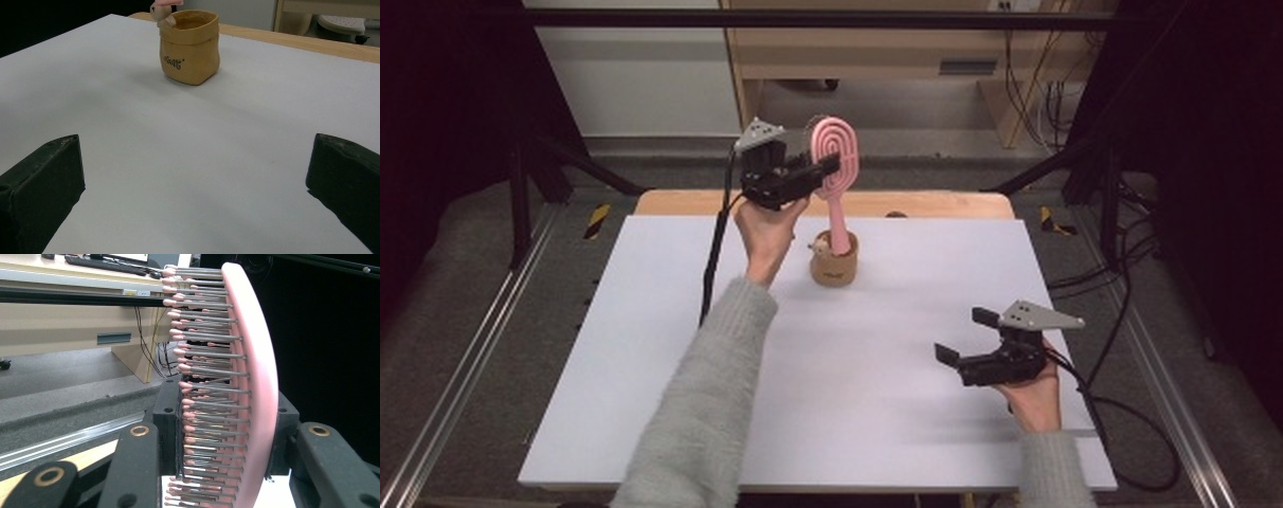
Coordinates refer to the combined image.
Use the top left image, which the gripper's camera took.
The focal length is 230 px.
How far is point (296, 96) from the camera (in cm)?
26.3
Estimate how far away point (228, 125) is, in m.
0.24
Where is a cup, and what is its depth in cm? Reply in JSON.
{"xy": [190, 48], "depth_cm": 27.8}
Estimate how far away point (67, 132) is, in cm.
27.7
